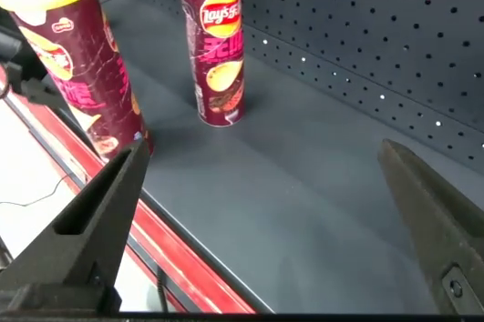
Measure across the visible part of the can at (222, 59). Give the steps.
True size ≈ 5.6 cm
Edges: (190, 61), (242, 58)
Size in the image = √((242 - 190)² + (61 - 58)²) = 52 px
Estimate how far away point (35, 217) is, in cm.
128.8
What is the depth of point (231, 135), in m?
0.386
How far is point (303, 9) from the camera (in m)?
0.382
